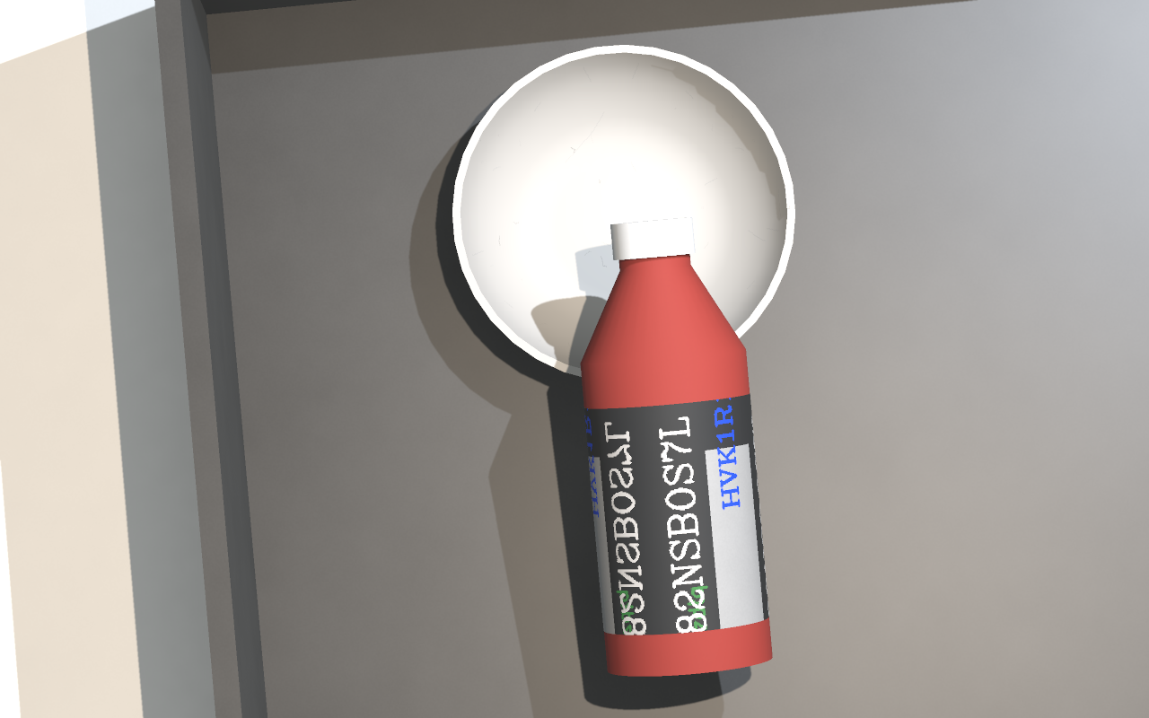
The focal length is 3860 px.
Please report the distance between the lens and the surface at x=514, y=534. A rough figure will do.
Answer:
Maybe 1.5 meters.
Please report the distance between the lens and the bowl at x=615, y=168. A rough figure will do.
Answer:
Maybe 1.5 meters.
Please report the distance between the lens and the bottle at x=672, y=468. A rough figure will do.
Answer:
Maybe 1.4 meters.
